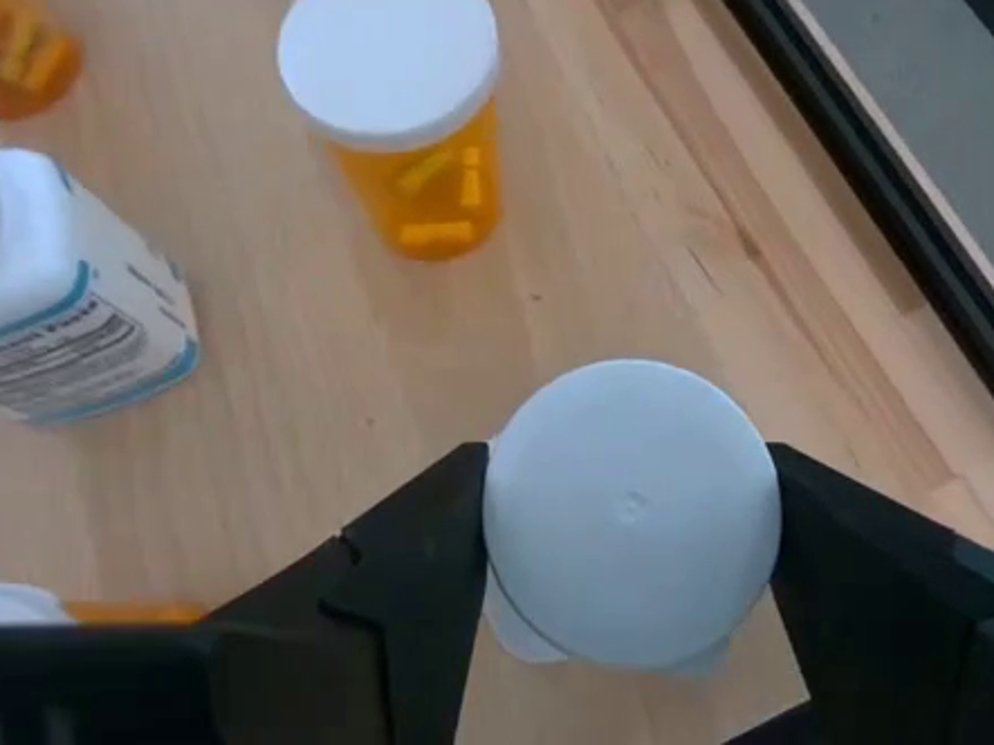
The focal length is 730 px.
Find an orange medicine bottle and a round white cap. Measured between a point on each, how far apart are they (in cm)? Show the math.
Orange medicine bottle: at (391, 25), depth ≈ 15.0 cm
Round white cap: at (629, 490), depth ≈ 9.5 cm
Offset across the image ≈ 9.5 cm
Depth offset = 15.0 - 9.5 = 5.5 cm
Straight-line distance = √(offset across the image² + depth offset²) = √(9.5² + 5.5²) = 11.0 cm
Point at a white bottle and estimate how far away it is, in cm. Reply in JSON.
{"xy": [21, 306], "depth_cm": 13.8}
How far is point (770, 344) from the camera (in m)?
0.355
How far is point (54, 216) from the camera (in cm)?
14.3
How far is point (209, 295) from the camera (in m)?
0.202
